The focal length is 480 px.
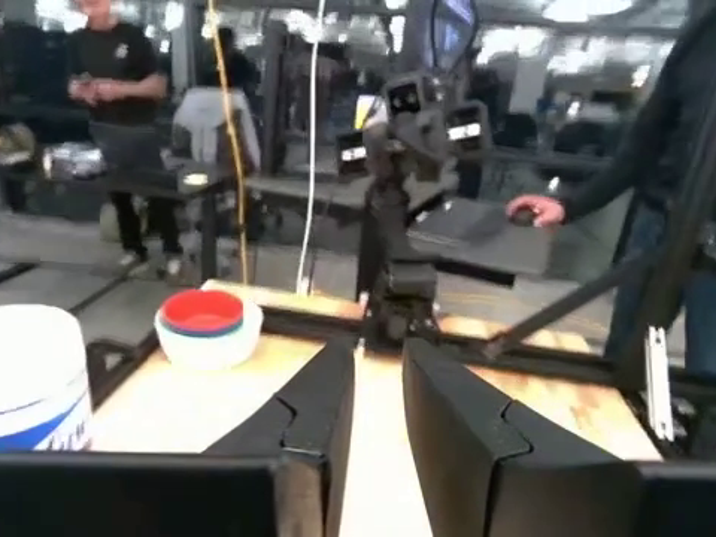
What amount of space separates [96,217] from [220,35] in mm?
1711

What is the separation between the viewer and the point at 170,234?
3283 millimetres

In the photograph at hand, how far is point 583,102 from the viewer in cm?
340.6

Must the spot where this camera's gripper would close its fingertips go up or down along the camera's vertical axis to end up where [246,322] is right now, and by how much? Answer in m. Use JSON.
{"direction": "down", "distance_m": 0.063}

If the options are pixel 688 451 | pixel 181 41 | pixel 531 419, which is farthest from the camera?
pixel 181 41

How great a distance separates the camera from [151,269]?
10.600ft

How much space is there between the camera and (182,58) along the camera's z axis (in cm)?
326.1

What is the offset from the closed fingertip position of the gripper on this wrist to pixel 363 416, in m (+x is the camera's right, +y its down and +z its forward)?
(0.002, 0.178, 0.533)

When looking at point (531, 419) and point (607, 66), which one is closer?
point (531, 419)

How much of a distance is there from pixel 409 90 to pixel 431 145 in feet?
0.260

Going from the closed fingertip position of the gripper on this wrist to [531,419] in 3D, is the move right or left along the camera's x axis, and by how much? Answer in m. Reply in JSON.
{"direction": "right", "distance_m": 0.020}

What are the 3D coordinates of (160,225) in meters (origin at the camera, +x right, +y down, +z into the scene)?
(-1.389, -0.298, 3.314)

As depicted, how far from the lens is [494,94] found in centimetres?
342.8

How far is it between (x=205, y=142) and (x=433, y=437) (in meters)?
3.446

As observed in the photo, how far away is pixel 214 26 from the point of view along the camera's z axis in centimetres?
315.8

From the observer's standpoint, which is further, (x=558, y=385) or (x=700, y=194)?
(x=558, y=385)

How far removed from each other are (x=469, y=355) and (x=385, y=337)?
0.139 metres

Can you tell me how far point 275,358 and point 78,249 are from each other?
325.8 cm

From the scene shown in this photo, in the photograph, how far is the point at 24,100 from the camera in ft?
11.054

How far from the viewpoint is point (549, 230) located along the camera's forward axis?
4.482 ft

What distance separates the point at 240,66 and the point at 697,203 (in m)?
3.157

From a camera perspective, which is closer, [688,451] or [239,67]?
[688,451]

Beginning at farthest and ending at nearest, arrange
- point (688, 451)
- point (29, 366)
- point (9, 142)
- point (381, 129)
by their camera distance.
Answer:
point (9, 142)
point (688, 451)
point (381, 129)
point (29, 366)

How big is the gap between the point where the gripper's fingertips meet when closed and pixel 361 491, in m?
0.468

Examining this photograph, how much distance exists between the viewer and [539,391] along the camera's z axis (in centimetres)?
74.0

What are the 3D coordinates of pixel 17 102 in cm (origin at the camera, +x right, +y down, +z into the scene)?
(-249.7, -121.9, 337.9)

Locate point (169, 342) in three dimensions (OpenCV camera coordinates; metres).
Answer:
(-0.274, 0.107, 0.685)
